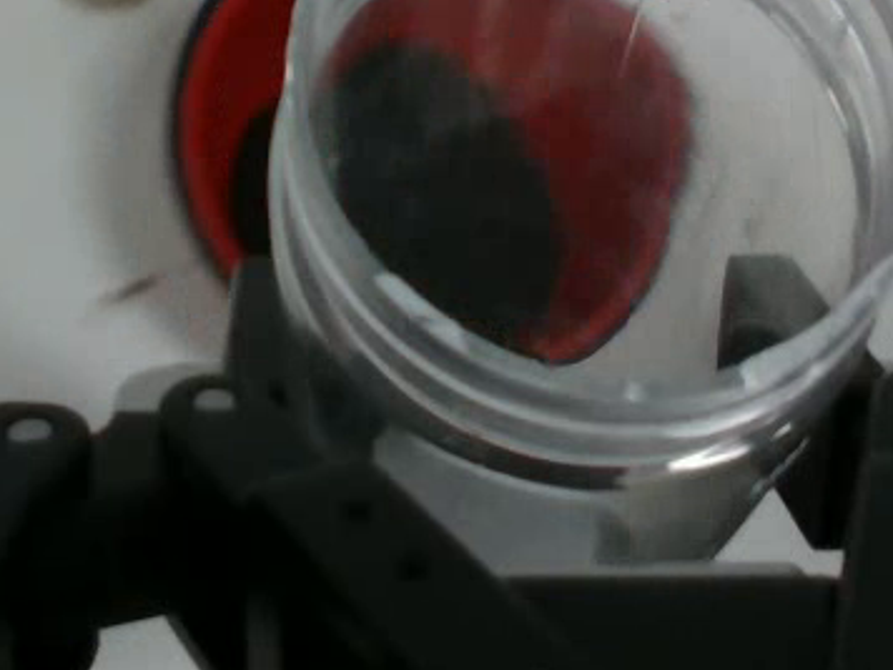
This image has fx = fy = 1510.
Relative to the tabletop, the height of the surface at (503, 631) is 34.9 cm.
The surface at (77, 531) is 31.2 cm above the tabletop.
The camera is 45.4 cm above the tabletop.
